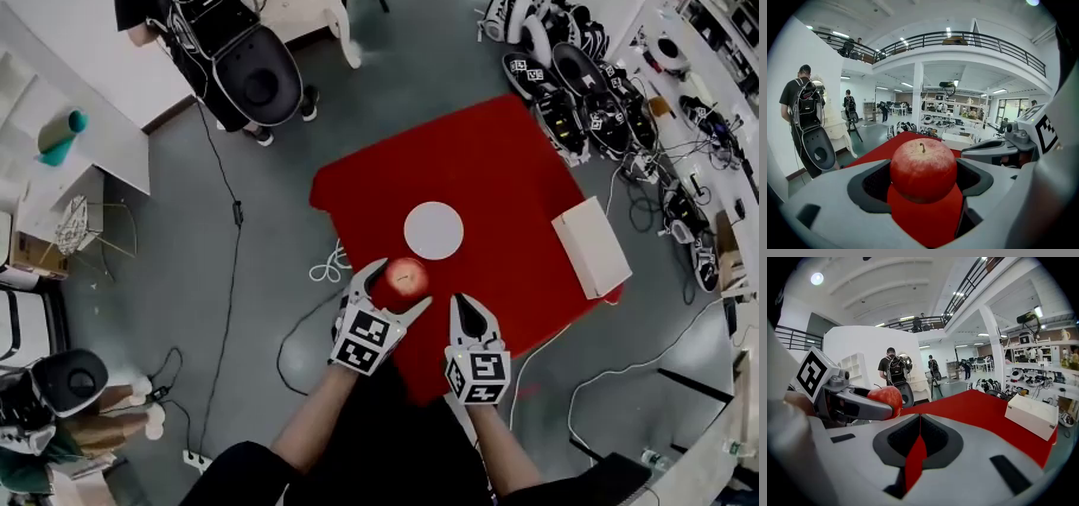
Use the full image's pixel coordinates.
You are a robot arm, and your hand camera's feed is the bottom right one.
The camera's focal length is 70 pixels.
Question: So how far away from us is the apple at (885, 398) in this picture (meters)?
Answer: I'd say 0.13 meters.

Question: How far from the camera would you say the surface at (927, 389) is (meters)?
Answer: Its depth is about 1.72 meters.

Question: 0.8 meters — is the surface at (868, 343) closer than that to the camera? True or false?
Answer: false

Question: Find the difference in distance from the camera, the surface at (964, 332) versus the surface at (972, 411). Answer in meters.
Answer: It's 3.03 meters farther away.

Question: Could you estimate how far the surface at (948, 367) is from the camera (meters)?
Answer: 4.81 meters from the camera.

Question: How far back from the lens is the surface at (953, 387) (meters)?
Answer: About 2.96 meters.

